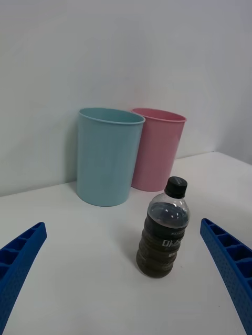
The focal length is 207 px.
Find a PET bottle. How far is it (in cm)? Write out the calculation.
Pixel: (163, 230)
Endpoints: (145, 222), (184, 232)
Apparent size = √((184 − 145)² + (232 − 222)²) = 40 px
True size ≈ 6.5 cm
Distance from the camera = focal length × true size / apparent size = 207 × 6.5 / 40 = 33.6 cm
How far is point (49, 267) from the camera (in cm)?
35.7
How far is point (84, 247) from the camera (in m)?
0.406
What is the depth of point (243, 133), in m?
1.203
